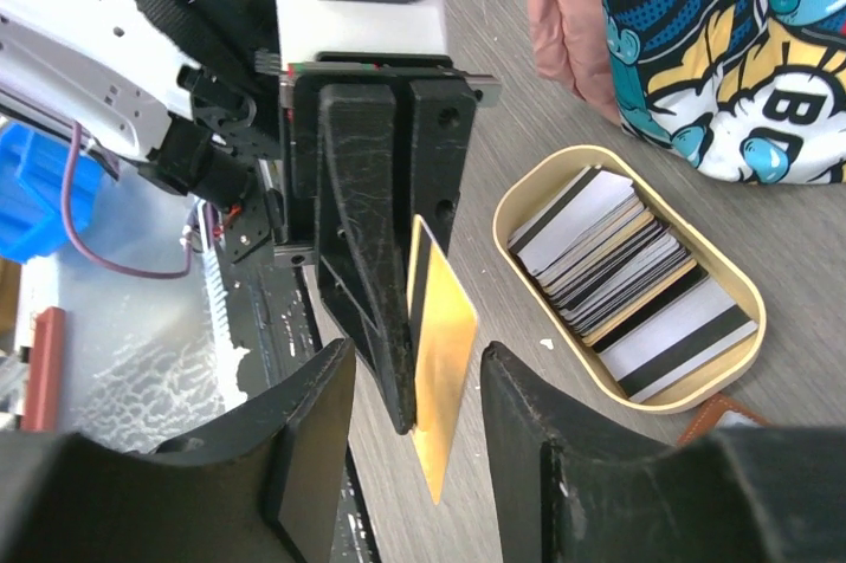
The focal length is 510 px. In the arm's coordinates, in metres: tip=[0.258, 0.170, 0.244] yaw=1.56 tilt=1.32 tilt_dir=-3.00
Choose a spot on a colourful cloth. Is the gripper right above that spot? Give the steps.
Colourful cloth: pixel (782, 83)
Going straight down, the gripper lands at: (434, 361)
Gap right in the image ≈ 0.149 m
Gap up in the image ≈ 0.196 m
Image right, in the arm's axes = (cos(yaw), sin(yaw)) = (cos(1.56), sin(1.56)) = (0.011, 1.000)
Image up, in the arm's axes = (-sin(yaw), cos(yaw)) = (-1.000, 0.011)
Move = gap right × image right + gap up × image up = 0.149 × (0.011, 1.000) + 0.196 × (-1.000, 0.011) = (-0.194, 0.151) m
New position = tip + move = (0.258, 0.170) + (-0.194, 0.151) = (0.064, 0.321) m
Length of the move = √((-0.194)² + 0.151²) = 0.246 m
Lined up (within 0.02 m)? 0.246 ≥ 0.02, so no
